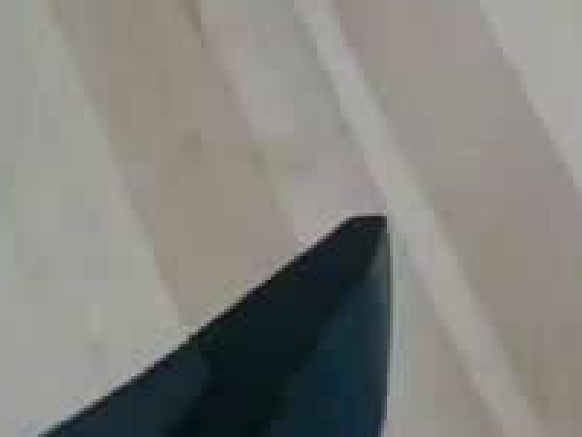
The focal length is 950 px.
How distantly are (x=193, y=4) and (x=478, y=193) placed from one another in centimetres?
12.9

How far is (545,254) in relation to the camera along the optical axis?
1.017 ft

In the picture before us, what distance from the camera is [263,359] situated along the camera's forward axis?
73mm

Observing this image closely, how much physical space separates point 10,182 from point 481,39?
0.594ft

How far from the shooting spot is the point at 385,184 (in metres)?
0.329

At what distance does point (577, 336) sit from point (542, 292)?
18 millimetres

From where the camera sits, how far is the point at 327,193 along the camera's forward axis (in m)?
0.335

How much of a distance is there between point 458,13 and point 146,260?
0.141 meters

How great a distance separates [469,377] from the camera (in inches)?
12.39

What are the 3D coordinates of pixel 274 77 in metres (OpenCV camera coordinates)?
(-0.005, -0.051, 0.346)

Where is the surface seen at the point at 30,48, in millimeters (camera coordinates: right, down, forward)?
(-96, -65, 377)

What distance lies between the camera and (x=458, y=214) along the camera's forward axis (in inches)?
12.62

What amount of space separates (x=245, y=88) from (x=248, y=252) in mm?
59

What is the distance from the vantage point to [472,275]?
31.7 centimetres

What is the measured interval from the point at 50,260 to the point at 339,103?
0.387 ft

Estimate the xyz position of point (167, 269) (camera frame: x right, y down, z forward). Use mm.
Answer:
(-41, 17, 351)

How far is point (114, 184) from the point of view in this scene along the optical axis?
0.360m

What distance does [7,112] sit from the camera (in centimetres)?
37.7

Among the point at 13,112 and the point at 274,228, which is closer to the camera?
the point at 274,228
